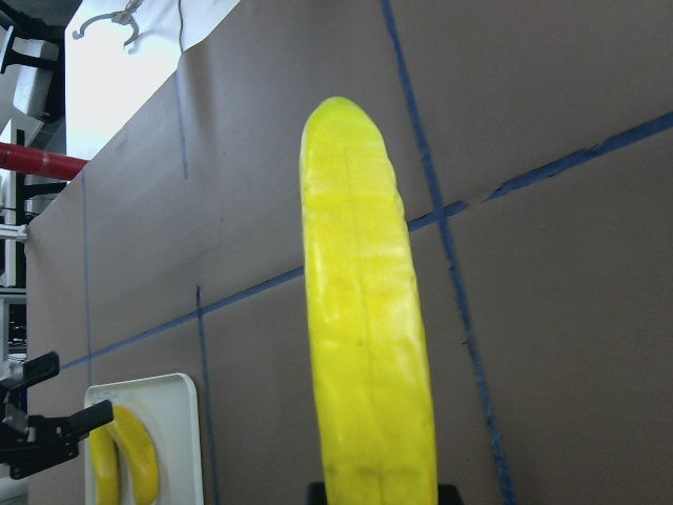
Q: Please report the distance between the lens and the spot at (282, 17).
Options: 49.5 inches | 6.1 inches | 12.2 inches | 24.6 inches
A: 24.6 inches
Q: Nearer to camera: the spot at (489, 21), or the spot at (225, 308)?
Options: the spot at (489, 21) | the spot at (225, 308)
A: the spot at (489, 21)
Q: Looking at this photo, what's the depth of the spot at (228, 62)?
Options: 14.2 inches | 52.1 inches | 100.0 inches | 27.2 inches
A: 27.2 inches
Q: camera distance: the spot at (627, 143) less than the spot at (472, 439)?
Options: No | Yes
A: Yes
Q: What's the z-distance of the spot at (515, 475) from the camera?
Options: 23.5 inches | 37.3 inches | 14.8 inches | 59.1 inches
A: 14.8 inches
Q: Measure how far the spot at (515, 475) and the spot at (472, 439) are from each other.
Options: 2.3 inches | 1.6 inches | 4.9 inches | 3.4 inches
A: 1.6 inches
